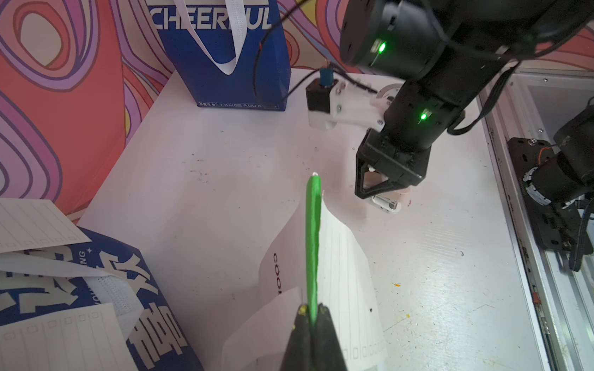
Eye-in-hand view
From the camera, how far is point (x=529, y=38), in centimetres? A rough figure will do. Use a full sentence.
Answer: From the lens, point (x=529, y=38) is about 15 cm away.
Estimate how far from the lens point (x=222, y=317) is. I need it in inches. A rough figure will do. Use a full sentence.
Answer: The distance between the lens and point (x=222, y=317) is 13 in.
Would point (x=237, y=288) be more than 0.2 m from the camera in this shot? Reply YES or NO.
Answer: YES
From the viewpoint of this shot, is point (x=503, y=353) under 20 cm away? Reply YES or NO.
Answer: NO
